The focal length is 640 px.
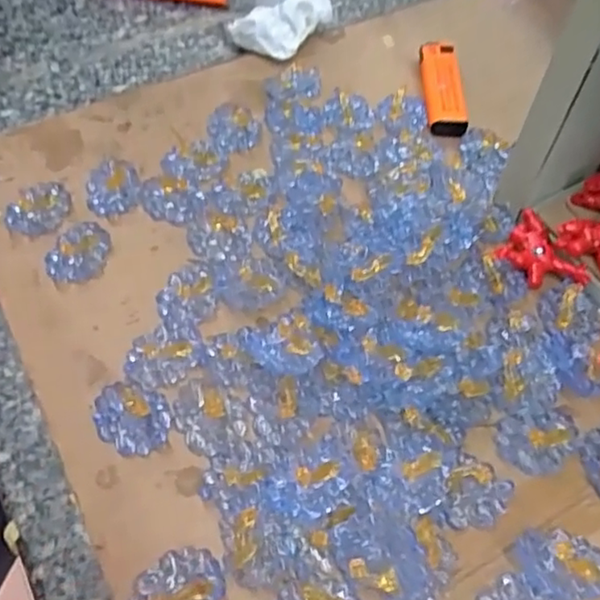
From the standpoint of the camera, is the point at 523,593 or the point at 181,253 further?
the point at 181,253

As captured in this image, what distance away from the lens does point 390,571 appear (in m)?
0.242

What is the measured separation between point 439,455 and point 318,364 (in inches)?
2.67

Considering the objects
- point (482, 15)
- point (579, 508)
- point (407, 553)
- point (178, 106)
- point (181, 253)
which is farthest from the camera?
point (482, 15)

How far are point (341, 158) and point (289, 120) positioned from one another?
0.044 metres

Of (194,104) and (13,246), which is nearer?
(13,246)

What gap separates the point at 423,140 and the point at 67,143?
21.7cm

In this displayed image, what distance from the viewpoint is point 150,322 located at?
0.320 meters

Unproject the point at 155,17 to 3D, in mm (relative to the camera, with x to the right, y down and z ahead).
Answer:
(-108, -211, 478)

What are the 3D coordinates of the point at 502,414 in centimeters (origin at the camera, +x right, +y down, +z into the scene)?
(9.4, 5.3, 29.9)

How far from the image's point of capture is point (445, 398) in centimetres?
29.1

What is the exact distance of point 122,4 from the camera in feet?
1.583

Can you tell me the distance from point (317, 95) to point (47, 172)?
0.175 meters

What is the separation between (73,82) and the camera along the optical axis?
43.1 centimetres

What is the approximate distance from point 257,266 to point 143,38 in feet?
0.768

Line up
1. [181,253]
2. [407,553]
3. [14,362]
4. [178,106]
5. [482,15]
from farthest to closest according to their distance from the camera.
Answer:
[482,15] → [178,106] → [181,253] → [14,362] → [407,553]

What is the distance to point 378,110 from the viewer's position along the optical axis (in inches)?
16.24

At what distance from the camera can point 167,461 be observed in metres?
0.282

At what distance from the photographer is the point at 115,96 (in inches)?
16.45

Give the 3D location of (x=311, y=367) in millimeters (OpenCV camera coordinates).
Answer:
(5, 31, 295)

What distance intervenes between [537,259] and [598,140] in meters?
0.074

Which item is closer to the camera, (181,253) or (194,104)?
(181,253)

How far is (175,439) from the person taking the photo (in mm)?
287
